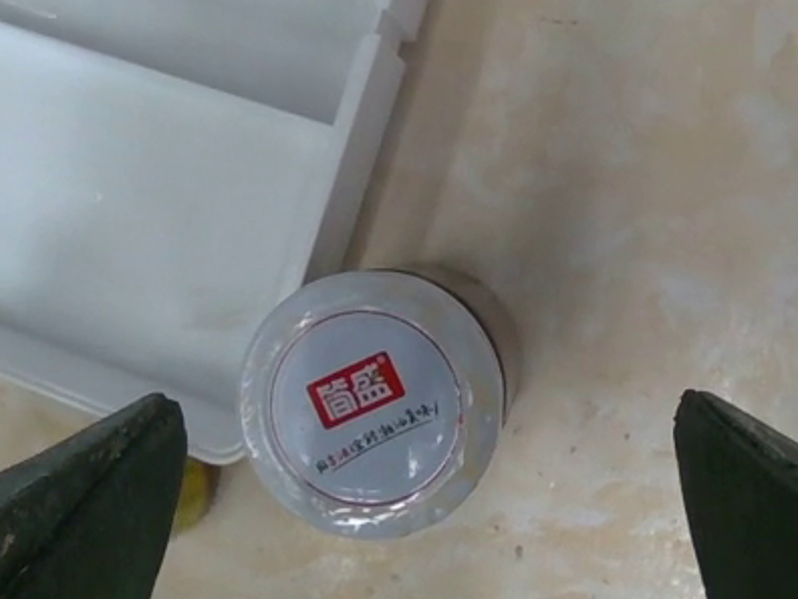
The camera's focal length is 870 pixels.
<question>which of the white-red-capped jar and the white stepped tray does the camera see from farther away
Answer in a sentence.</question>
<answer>Of the two, the white-red-capped jar and the white stepped tray, the farther is the white stepped tray.</answer>
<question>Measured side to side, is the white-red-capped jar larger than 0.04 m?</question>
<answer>yes</answer>
